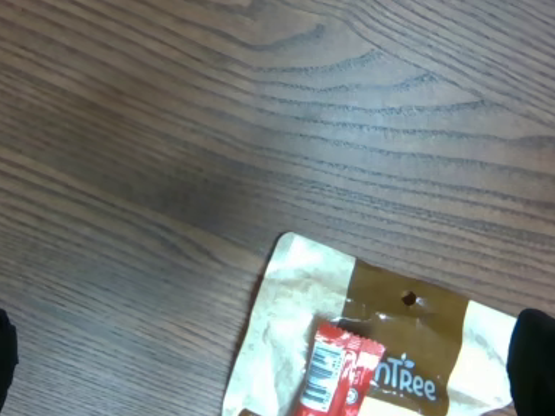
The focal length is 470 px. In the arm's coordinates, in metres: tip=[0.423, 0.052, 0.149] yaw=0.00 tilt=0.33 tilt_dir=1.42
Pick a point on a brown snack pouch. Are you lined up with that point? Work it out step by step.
Brown snack pouch: at (438, 383)
Where the gripper would land: (238, 196)
Error right in the picture ≈ 0.105 m
Error up in the picture ≈ -0.097 m
Picture right, in the arm's axes = (cos(yaw), sin(yaw)) = (cos(0.00), sin(0.00)) = (1.000, 0.000)
Picture up, in the arm's axes = (-sin(yaw), cos(yaw)) = (0.000, 1.000)
Move = error right × picture right + error up × picture up = 0.105 × (1.000, 0.000) + (-0.097) × (0.000, 1.000) = (0.105, -0.097) m
Goal = tip + move = (0.423, 0.052) + (0.105, -0.097) = (0.528, -0.045) m
Length of the move = √(0.105² + (-0.097)²) = 0.143 m
Lined up (within 0.02 m)? 0.143 ≥ 0.02, so no
